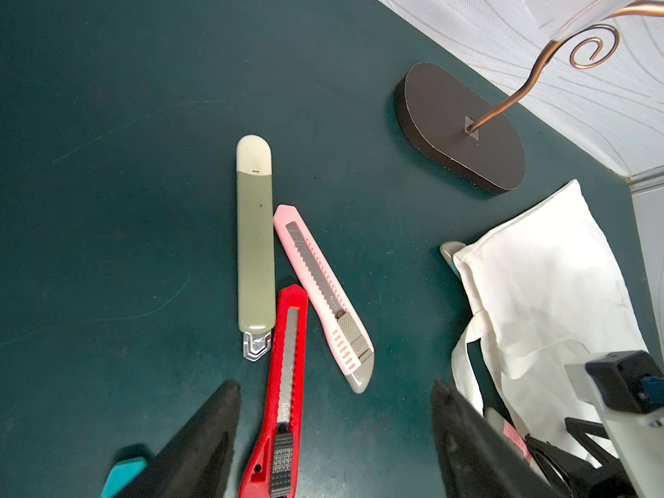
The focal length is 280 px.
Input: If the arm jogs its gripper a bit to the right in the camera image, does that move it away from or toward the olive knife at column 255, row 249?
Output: away from
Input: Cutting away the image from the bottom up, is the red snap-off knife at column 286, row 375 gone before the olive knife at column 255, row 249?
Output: yes
